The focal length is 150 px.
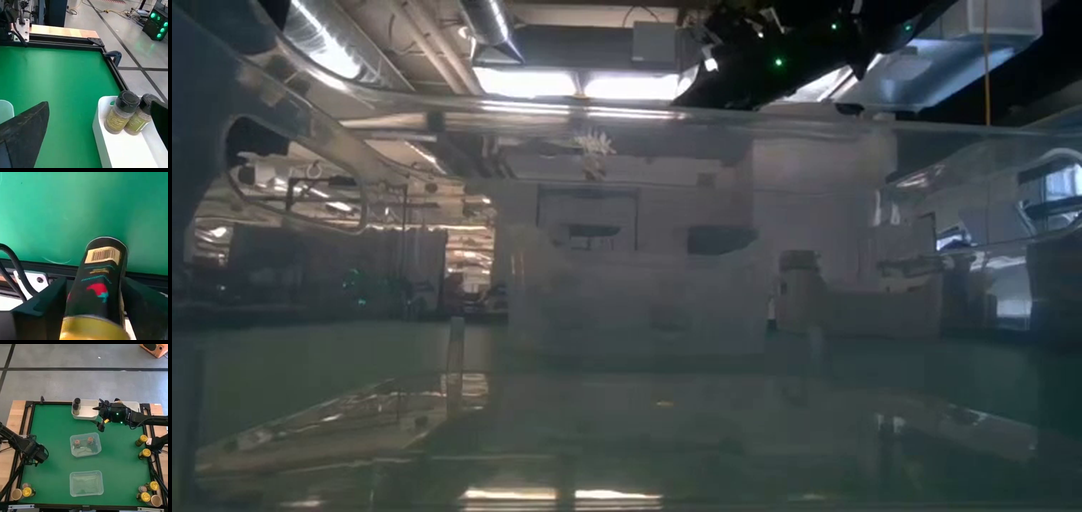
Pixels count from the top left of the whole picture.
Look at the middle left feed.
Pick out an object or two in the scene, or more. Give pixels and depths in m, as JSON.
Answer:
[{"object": "yellow-lidded jar", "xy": [99, 288], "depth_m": 0.114}]

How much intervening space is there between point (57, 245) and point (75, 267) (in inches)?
1.50

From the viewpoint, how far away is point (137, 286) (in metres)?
0.088

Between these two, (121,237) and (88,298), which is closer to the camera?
(88,298)

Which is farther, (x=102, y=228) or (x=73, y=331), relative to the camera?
(x=102, y=228)

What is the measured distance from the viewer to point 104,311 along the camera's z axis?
0.098m

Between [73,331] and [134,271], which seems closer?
[73,331]

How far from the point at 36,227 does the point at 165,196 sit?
0.456ft

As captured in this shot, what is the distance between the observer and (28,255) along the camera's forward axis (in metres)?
0.214

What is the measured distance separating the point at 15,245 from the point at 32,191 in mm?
87

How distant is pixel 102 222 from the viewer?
0.529 ft

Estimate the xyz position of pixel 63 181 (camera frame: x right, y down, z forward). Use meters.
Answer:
(-0.020, -0.072, 0.144)

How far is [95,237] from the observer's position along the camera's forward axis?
0.571 feet

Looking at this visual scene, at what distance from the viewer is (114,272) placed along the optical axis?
5.16 inches

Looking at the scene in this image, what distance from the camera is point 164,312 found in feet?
0.200

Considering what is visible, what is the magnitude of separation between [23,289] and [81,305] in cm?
14.5

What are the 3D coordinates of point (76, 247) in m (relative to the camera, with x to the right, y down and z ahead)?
(-0.009, -0.010, 0.188)

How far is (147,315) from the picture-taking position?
7.3cm
